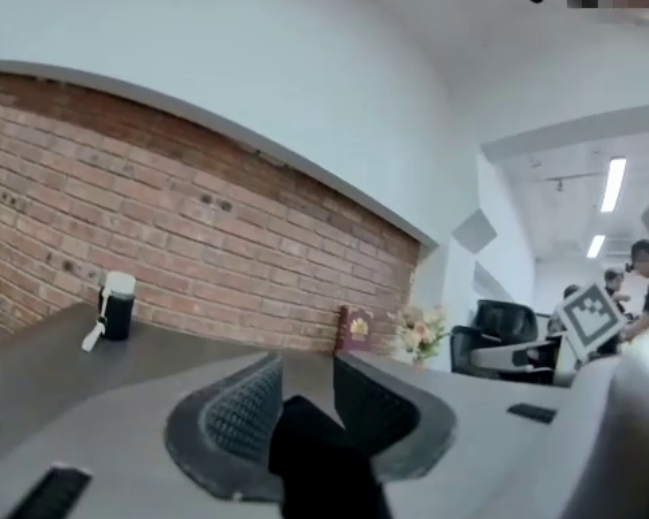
Operator: How far away does the spot at (394,145) sit from the point where this was shot? Tell me briefly.
Robot: Around 876 mm.
Operator: How far away does the spot at (312,144) sit from the point where this was shot? Tell me briefly.
Robot: Around 650 mm.
Operator: How far away does the spot at (286,219) sit from the point where this was shot? Tell me briefly.
Robot: Around 756 mm.
Operator: How far away does the spot at (198,167) sit from the point where this was shot? Tell me briefly.
Robot: Around 575 mm.
Operator: How far away does the spot at (281,260) sit from the point where this was shot? Tell me briefly.
Robot: Around 748 mm.
Operator: How far away does the spot at (278,209) sit from the point where this was shot? Tell me briefly.
Robot: Around 737 mm.
